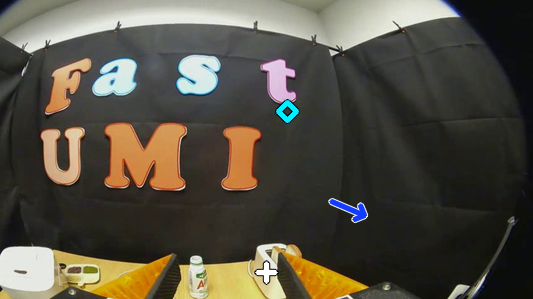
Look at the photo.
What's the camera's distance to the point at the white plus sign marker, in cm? 48.7 cm.
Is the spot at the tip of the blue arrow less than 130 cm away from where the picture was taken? Yes.
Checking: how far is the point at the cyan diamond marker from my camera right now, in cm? 99.7 cm.
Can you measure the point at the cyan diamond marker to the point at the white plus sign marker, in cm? 80.6 cm.
